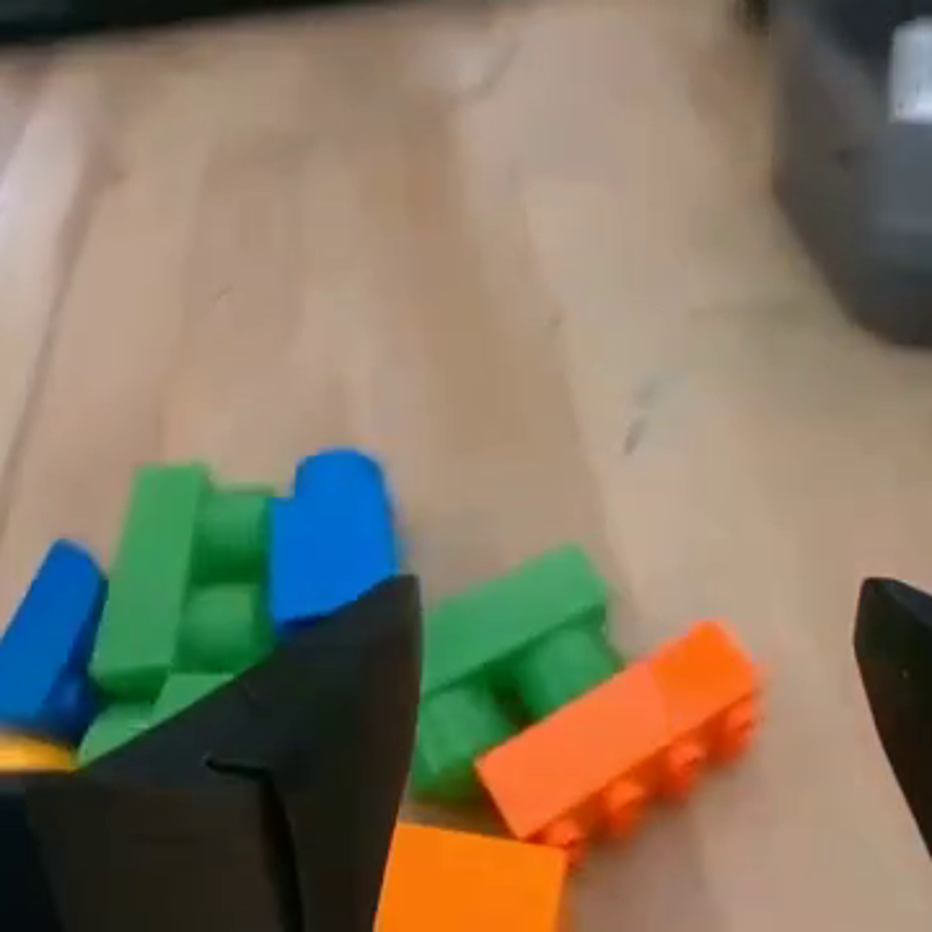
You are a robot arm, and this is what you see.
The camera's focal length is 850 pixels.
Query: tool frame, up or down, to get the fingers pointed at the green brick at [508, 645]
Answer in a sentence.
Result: To aim directly at the green brick at [508, 645], the end effector must shift, in its own frame, down.
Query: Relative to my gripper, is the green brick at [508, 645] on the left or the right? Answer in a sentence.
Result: The green brick at [508, 645] is positioned to the gripper's left.
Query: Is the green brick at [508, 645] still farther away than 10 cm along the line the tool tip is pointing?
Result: No.
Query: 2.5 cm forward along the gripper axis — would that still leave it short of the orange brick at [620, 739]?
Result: Yes.
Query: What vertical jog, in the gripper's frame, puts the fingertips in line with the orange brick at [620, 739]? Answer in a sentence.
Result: The gripper's vertical error to the orange brick at [620, 739], expressed in its own frame, is 6.0 cm down.
